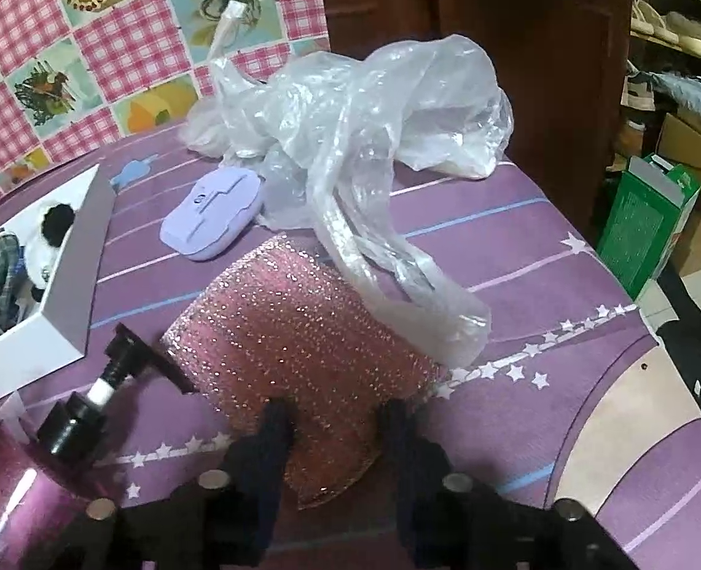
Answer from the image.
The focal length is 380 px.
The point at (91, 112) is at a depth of 382 mm.
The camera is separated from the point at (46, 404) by 151 mm.
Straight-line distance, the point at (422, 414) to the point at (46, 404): 196 mm.
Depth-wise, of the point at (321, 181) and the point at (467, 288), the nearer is the point at (321, 181).
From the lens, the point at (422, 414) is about 129 mm away.
